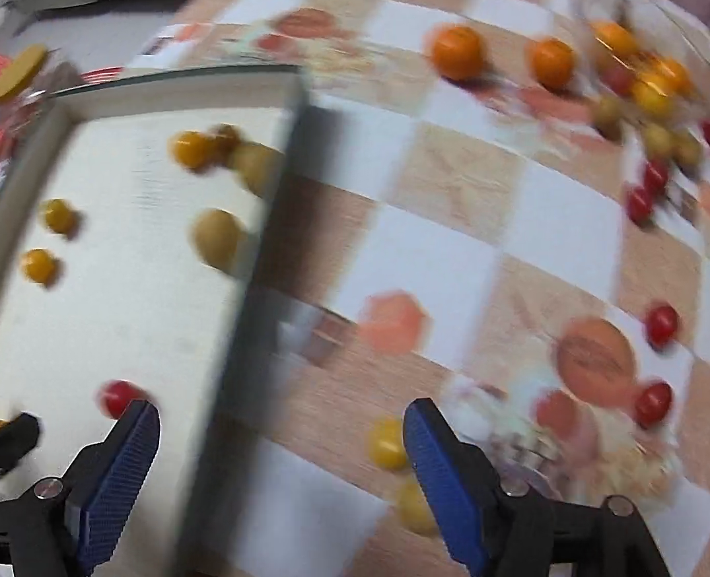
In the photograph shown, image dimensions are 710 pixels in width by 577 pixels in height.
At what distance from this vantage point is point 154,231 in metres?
0.208

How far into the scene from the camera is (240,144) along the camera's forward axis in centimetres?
21.1

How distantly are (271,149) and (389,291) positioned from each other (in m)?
0.094

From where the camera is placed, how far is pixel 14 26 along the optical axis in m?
1.607

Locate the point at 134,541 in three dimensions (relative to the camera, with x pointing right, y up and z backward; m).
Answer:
(-0.104, -0.127, -0.151)

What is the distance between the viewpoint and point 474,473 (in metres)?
0.084

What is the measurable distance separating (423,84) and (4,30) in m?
3.350

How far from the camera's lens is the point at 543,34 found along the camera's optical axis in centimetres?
25.2

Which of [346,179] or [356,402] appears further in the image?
[346,179]

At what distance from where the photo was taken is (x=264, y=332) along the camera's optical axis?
7.43 inches

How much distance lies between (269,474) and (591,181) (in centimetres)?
23.3

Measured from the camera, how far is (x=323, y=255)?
0.200m

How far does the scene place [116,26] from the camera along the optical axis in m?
1.259

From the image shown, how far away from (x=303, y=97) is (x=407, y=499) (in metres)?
0.204

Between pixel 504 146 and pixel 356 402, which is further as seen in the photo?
pixel 504 146

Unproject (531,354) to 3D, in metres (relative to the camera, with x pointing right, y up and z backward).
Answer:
(0.083, -0.030, -0.176)

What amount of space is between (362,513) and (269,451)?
0.168ft

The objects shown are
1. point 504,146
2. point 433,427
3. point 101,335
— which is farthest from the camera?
point 504,146

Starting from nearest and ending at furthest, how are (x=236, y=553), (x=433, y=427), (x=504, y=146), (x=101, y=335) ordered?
(x=433, y=427), (x=236, y=553), (x=101, y=335), (x=504, y=146)

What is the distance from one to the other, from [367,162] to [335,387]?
12.2cm

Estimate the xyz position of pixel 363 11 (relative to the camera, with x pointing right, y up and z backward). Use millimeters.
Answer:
(17, 219, -270)

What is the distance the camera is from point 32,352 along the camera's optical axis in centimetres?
18.6

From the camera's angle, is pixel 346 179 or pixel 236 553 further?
pixel 346 179
